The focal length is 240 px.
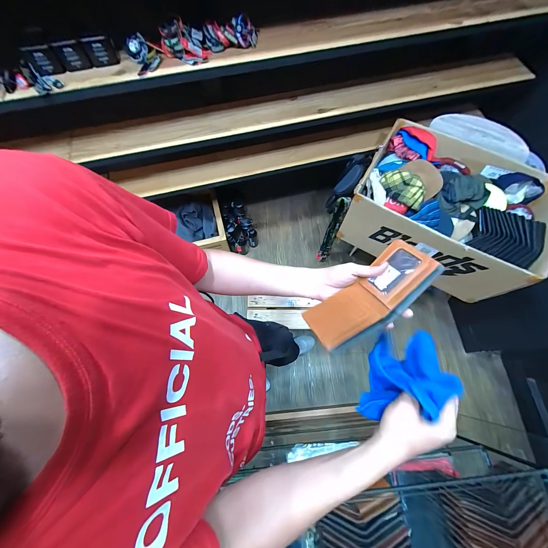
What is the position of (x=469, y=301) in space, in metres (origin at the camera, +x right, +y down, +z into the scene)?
(0.876, 0.122, 1.071)

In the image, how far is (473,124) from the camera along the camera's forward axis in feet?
3.31

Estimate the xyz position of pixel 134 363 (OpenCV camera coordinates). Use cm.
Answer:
(-11.7, 7.5, 20.0)

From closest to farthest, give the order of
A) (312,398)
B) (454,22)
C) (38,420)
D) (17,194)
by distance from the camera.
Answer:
(38,420)
(17,194)
(454,22)
(312,398)

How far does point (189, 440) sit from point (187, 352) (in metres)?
0.09

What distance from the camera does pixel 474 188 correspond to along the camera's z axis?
884 mm

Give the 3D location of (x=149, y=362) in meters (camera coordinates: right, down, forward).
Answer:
(-0.111, 0.079, 0.212)

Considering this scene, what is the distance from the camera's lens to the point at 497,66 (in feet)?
3.37

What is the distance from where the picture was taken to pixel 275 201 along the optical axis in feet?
6.00

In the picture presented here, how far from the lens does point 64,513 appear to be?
14.3 cm

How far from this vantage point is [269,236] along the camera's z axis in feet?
5.66

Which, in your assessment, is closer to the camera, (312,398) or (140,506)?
(140,506)

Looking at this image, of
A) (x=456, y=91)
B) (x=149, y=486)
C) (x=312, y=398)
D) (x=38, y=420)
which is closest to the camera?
(x=38, y=420)

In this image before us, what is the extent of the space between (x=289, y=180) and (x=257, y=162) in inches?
23.98

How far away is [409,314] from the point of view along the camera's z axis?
379 mm

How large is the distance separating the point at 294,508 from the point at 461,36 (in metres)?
1.39

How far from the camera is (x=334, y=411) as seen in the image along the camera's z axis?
4.068 feet

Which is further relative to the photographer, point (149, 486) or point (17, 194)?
point (149, 486)

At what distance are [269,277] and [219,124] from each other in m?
0.83

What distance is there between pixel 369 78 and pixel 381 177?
0.46 m

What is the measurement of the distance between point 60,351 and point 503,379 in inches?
77.65

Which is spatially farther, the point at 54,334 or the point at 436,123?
the point at 436,123

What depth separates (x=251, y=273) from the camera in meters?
0.46
